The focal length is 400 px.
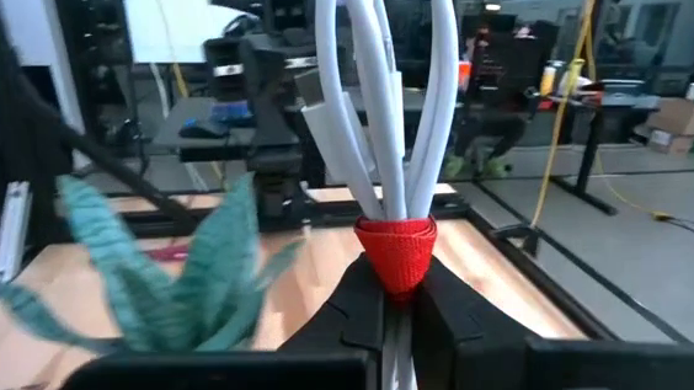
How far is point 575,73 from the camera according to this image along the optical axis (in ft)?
8.757

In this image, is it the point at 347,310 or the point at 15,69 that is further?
the point at 15,69

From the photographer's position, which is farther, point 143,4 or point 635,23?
point 635,23

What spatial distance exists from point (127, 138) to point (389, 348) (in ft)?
12.218

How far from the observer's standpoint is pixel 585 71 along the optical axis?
2878mm

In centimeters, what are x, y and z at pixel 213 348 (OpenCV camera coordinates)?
(-7.4, 8.6, 22.2)

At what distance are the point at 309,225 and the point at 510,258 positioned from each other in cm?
33.7

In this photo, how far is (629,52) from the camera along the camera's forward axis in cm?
408.1

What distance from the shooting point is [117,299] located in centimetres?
24.5

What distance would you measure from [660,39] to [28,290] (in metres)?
5.441

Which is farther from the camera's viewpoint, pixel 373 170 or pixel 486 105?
pixel 486 105

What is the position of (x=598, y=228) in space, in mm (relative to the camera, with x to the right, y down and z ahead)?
(1654, 219, 2578)

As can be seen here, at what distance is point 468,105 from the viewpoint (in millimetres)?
2278

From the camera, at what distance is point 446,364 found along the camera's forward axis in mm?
61

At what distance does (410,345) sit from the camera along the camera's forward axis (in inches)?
3.39

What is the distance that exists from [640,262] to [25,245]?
2.684 m

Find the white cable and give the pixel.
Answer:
[375,87]

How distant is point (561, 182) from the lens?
327.6cm
